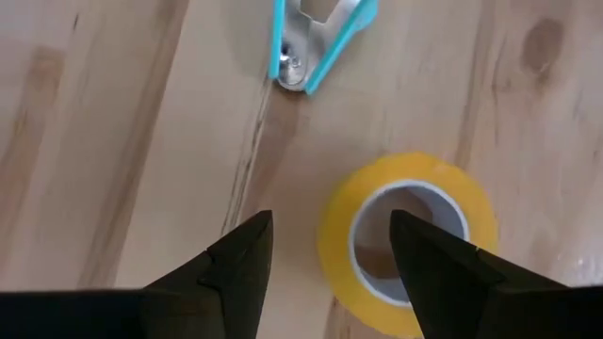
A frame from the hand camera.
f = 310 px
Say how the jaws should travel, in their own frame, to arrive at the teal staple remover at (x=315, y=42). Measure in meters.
left: 0.008; up: 0.061; forward: 0.044
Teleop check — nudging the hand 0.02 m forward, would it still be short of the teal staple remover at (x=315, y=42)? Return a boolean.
True
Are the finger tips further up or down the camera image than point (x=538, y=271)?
Up
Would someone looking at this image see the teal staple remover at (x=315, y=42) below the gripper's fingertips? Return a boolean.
False
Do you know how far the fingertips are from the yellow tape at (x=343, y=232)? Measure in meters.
0.008
